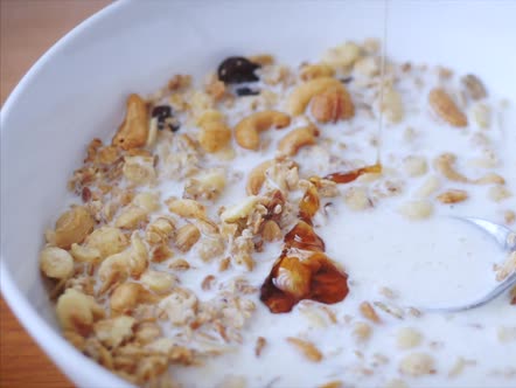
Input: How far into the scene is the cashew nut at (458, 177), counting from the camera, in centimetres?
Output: 36.7 centimetres
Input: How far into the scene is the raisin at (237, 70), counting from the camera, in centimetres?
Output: 39.6 centimetres
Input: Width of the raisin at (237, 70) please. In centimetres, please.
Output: 0.8 centimetres
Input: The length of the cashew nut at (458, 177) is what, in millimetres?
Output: 21 millimetres
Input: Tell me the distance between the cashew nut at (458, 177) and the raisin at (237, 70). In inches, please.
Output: 3.2 inches
